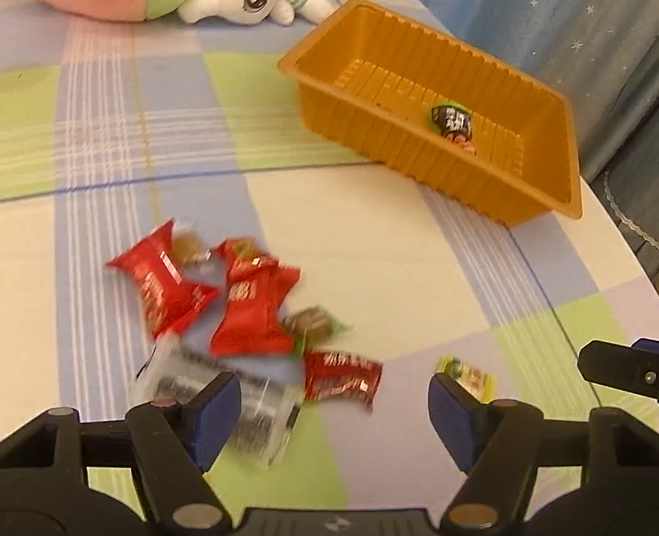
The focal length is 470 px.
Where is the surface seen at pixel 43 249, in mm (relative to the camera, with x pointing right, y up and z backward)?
(-193, 12, -276)

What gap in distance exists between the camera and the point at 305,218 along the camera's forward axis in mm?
351

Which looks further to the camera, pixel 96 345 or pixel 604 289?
pixel 604 289

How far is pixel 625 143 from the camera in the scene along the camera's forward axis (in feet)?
3.929

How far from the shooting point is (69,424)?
8.3cm

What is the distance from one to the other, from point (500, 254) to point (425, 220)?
73mm

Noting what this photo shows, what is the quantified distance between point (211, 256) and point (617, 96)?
4.300 feet

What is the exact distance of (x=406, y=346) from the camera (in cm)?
31.1

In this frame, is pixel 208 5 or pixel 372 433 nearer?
pixel 372 433

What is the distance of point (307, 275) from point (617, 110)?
1.295 meters

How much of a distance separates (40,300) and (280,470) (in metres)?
0.181

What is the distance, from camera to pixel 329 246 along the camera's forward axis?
342 millimetres

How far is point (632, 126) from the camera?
3.755ft

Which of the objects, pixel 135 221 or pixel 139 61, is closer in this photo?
pixel 135 221

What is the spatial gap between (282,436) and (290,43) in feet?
1.417

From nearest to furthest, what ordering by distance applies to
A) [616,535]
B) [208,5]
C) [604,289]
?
[616,535], [604,289], [208,5]

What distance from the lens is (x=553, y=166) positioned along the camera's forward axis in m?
0.412

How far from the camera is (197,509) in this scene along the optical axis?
6.2 cm

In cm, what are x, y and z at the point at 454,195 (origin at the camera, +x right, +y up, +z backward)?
(11.0, 6.4, -40.0)

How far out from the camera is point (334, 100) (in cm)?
35.9

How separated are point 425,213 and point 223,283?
0.600 ft

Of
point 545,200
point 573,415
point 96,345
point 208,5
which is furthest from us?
point 208,5

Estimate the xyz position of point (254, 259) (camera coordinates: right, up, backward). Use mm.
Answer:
(-46, 5, -286)
